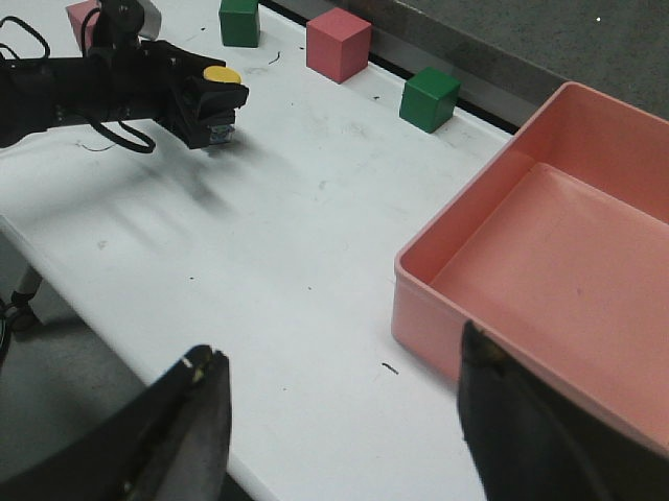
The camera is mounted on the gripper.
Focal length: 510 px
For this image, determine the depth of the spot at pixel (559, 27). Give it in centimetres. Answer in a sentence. Its depth is about 60.6 cm.
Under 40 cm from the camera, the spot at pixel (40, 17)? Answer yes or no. No.
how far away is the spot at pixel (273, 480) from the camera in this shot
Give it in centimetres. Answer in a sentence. The spot at pixel (273, 480) sits about 36.5 cm away.
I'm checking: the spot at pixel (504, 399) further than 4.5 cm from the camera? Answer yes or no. Yes.
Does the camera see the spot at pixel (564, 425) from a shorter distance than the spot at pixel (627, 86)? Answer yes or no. Yes.
